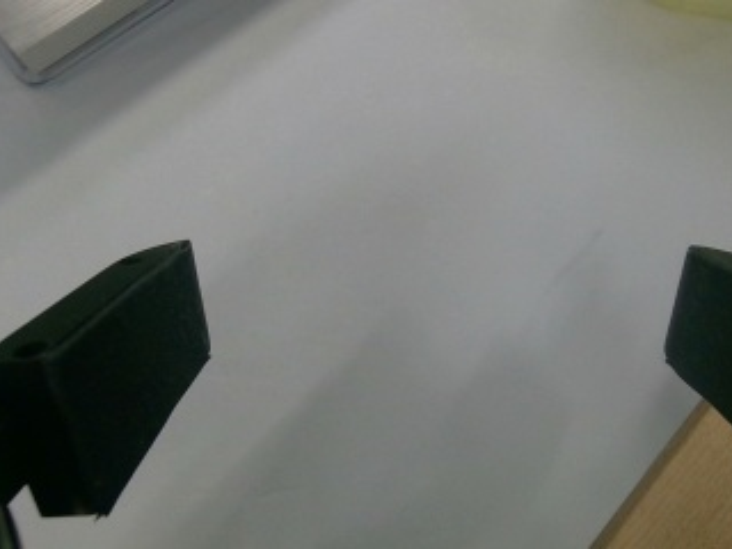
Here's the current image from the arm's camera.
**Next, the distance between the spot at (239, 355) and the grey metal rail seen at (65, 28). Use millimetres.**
Straight line: 158 mm.

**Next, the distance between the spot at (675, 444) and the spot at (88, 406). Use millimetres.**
Straight line: 121 mm.

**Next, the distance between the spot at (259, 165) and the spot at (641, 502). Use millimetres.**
Straight line: 148 mm.

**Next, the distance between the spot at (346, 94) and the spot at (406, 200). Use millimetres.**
Straight line: 53 mm.

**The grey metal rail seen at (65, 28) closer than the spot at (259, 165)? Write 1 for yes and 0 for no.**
0

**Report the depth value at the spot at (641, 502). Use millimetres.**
Somewhere near 108 mm.

